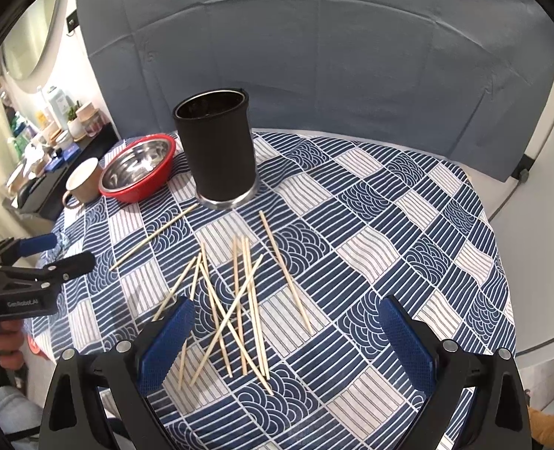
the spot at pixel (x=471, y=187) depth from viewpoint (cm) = 38
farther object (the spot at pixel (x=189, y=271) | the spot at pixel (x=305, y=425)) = spot at pixel (x=189, y=271)
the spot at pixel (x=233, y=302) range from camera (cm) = 26
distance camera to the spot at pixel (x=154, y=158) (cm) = 42
